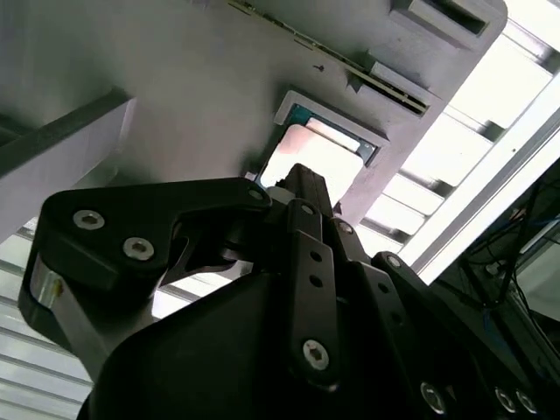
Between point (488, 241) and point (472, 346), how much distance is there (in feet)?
3.862

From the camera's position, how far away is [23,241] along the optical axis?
0.238 metres

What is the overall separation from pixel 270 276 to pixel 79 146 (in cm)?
10.4

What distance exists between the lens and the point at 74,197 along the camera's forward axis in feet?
0.262

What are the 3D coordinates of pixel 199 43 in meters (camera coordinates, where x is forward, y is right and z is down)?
(0.163, -0.038, -0.077)

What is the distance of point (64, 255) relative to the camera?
0.071m

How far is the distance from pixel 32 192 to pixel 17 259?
170 millimetres

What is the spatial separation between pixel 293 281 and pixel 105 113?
0.125 metres

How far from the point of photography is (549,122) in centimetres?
18.0

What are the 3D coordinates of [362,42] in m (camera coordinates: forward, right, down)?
(0.159, 0.039, -0.076)

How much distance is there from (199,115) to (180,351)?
0.142 metres

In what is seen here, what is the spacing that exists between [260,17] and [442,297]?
1.446m

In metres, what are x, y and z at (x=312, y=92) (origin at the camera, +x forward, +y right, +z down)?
(0.172, 0.017, -0.057)

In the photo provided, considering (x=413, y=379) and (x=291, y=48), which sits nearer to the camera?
(x=413, y=379)

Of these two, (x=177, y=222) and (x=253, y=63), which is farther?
(x=253, y=63)

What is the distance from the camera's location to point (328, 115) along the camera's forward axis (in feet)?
0.544

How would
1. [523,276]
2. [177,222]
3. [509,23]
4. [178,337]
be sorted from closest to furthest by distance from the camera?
[178,337] < [177,222] < [509,23] < [523,276]

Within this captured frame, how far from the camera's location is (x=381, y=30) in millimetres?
156

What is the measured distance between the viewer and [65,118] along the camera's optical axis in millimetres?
138

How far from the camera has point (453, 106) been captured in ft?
0.585

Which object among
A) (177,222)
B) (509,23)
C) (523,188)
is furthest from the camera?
(523,188)

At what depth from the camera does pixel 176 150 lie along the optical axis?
191mm

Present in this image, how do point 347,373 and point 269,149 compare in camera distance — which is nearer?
point 347,373
